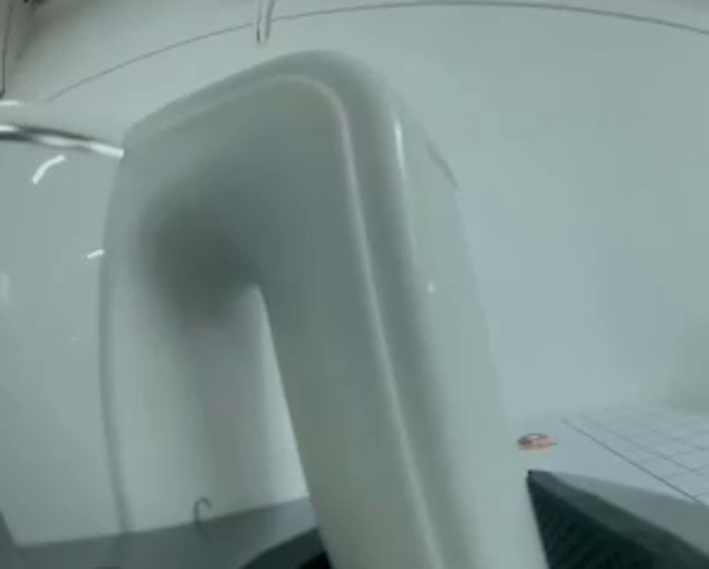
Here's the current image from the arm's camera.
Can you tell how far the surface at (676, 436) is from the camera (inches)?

Roughly 15.7 in.

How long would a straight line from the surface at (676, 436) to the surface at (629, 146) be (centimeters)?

Best guess: 85.6 cm.

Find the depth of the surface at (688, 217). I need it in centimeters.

73.5 cm, roughly.

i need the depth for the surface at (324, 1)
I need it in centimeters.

It's 115.9 cm away.

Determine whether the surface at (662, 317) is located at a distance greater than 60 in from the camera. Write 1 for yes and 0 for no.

0

